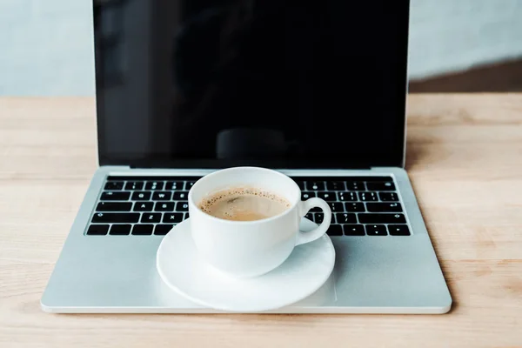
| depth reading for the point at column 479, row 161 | 96.8 centimetres |
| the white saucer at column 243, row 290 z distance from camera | 73.4 centimetres |
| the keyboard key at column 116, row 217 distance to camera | 84.2 centimetres |
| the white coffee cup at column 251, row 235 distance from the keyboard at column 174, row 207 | 16.1 centimetres |
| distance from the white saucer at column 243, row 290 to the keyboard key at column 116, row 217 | 16.5 centimetres |
